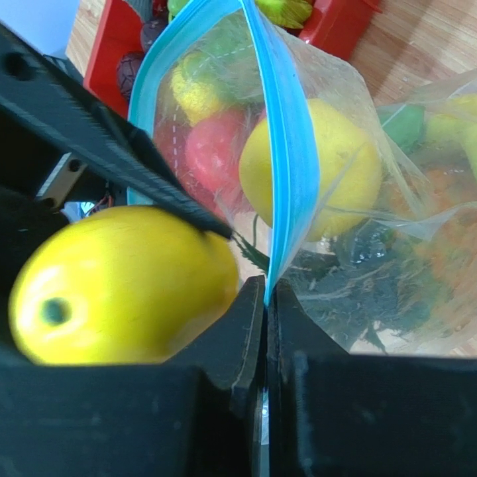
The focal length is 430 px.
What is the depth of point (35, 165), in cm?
17.0
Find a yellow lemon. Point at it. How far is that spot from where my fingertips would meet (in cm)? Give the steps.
Where the fingertips would meet: at (263, 286), depth ≈ 14.9 cm
Yellow lemon: at (128, 282), depth ≈ 11.3 cm
Ahead = object depth − fingertip depth = 11.3 − 14.9 = -3.6 cm
Right of the fingertips ≈ -3.6 cm
Down from the fingertips ≈ -0.5 cm
Total distance = √(ahead² + right² + down²) = √((-3.6)² + (-3.6)² + (-0.5)²) = 5.1 cm
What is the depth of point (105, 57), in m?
0.50
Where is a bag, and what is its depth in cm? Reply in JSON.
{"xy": [248, 103], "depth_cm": 18.2}
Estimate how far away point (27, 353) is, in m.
0.13
